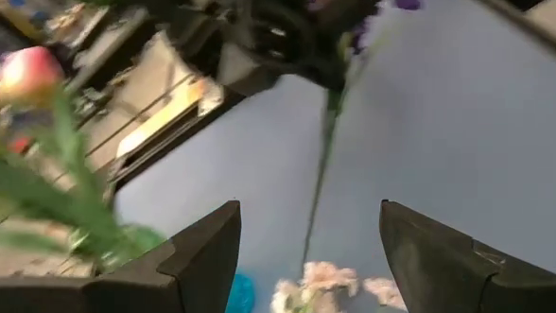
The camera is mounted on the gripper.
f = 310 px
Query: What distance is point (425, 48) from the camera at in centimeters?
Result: 38.3 centimeters.
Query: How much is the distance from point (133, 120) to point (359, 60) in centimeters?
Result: 318.4 centimeters.
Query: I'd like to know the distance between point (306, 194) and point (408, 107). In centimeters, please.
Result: 15.9 centimeters.
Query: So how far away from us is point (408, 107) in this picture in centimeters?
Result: 35.5 centimeters.
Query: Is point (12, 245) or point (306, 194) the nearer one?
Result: Point (12, 245).
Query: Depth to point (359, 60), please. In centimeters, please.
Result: 44.2 centimeters.
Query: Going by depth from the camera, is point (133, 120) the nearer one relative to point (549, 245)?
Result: No.
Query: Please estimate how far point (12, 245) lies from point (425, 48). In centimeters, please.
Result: 47.4 centimeters.
